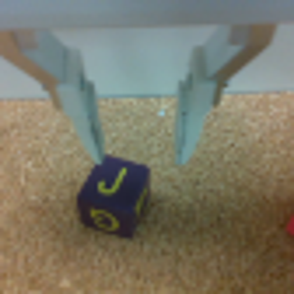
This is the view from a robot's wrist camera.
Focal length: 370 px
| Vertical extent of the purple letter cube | 3.5 centimetres. |
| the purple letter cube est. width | 3.7 centimetres. |
